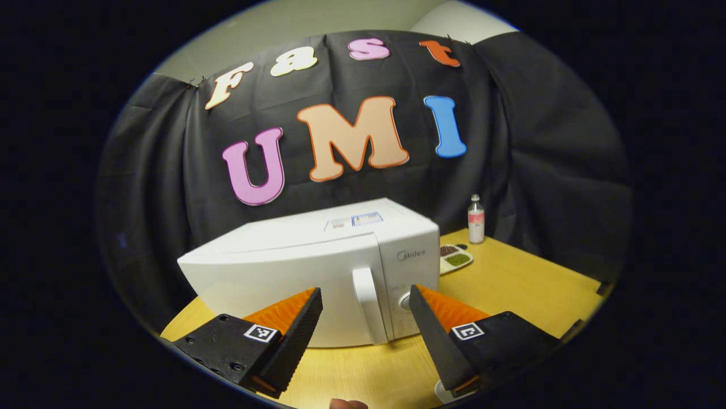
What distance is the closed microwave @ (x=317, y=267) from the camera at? ~19.3 cm
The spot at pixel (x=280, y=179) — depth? ~61.9 cm
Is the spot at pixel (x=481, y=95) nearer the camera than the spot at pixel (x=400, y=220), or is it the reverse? The spot at pixel (x=400, y=220)
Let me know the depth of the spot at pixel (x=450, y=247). ~55.6 cm
